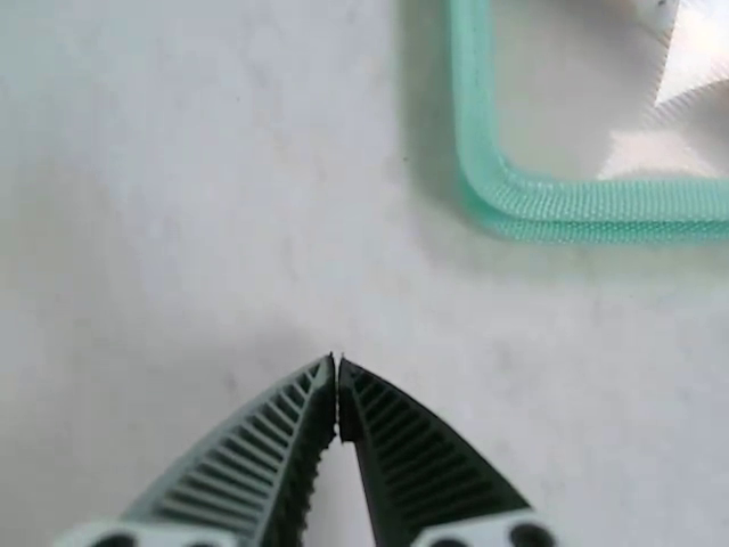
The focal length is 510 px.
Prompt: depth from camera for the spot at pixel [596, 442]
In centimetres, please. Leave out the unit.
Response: 18.0

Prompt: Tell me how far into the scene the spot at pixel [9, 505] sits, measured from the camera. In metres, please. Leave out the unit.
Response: 0.190

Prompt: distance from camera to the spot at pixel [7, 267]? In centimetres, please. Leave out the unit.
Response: 20.2

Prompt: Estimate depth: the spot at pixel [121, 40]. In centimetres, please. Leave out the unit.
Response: 20.8

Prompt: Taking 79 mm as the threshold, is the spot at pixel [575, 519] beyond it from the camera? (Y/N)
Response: Y

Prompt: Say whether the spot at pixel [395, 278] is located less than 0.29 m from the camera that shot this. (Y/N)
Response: Y

